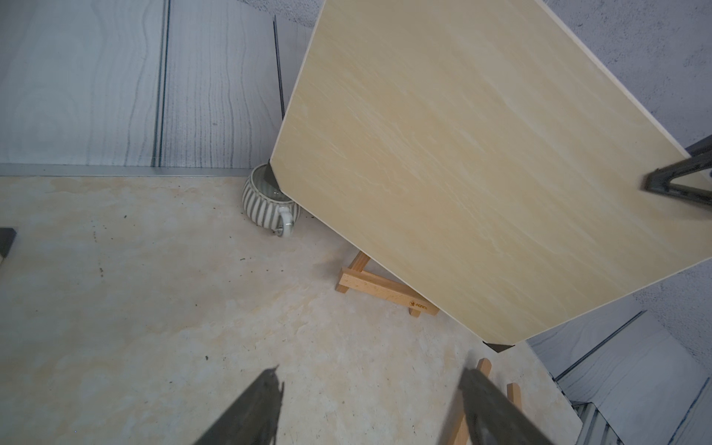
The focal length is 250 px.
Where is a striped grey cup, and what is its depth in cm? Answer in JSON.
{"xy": [269, 208], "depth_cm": 38.3}
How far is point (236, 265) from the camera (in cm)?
37.7
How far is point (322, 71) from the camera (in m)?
0.250
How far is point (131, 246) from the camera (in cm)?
32.8
